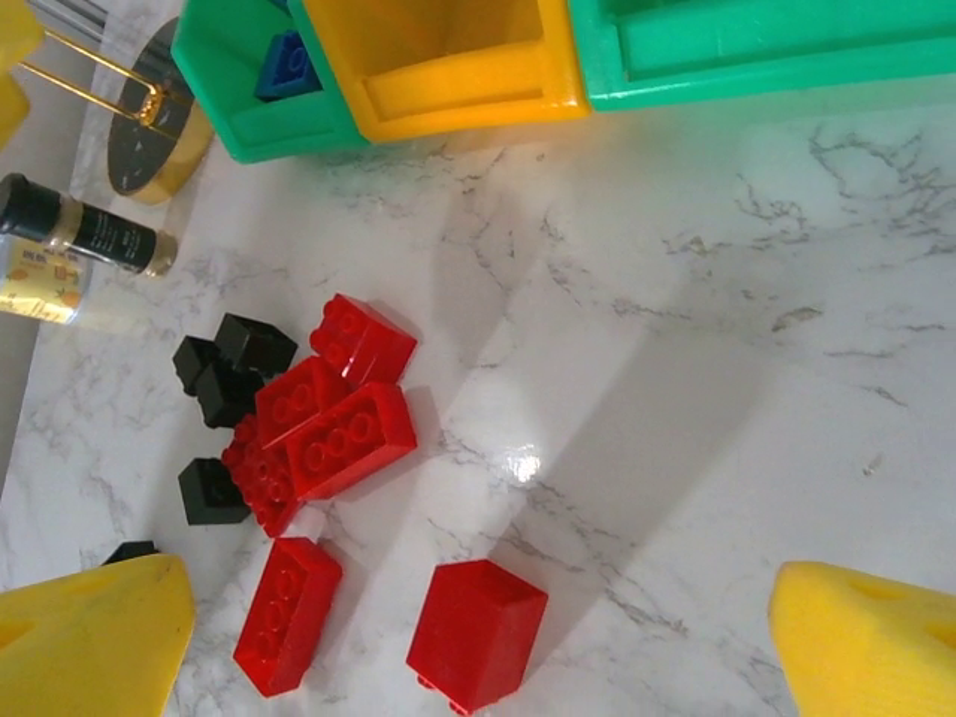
Would pulling the small bottle at (41, 215) toward the red lego at (290, 608) mean dragging it to the left in the image?
no
If a scanner read the photo column by column starting from the right, which would it reach first: the hollow-side-up blue lego at (287, 75) or the small bottle at (41, 215)?
the hollow-side-up blue lego
Turning the photo 90 degrees so its left edge becomes the bottom, would the hollow-side-up blue lego at (287, 75) be below or above the gripper?
below
Which side of the frame, right or left, holds the red lego at (290, 608)?
left
